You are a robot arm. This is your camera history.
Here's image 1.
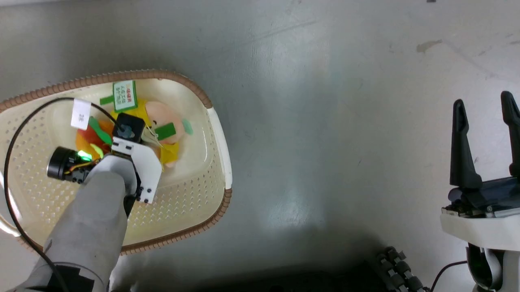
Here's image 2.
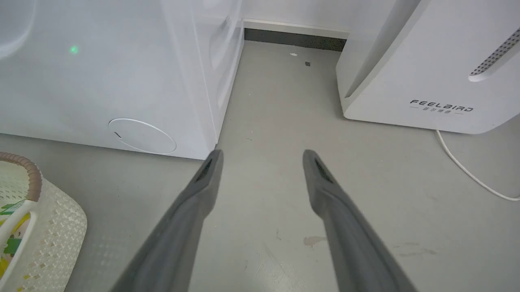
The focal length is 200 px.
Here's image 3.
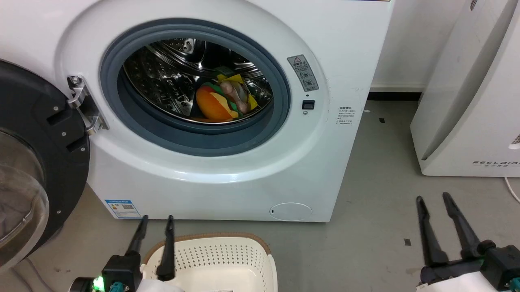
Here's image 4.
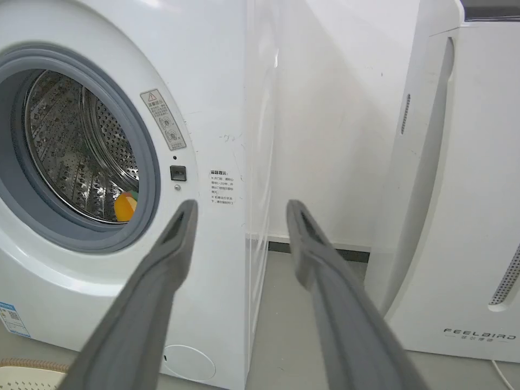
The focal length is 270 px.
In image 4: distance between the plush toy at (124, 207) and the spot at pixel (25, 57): 35.0 cm.
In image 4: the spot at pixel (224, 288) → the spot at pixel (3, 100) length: 47.3 cm.
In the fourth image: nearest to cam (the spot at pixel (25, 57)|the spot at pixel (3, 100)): The spot at pixel (25, 57).
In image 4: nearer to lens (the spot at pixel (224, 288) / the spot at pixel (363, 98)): The spot at pixel (224, 288).
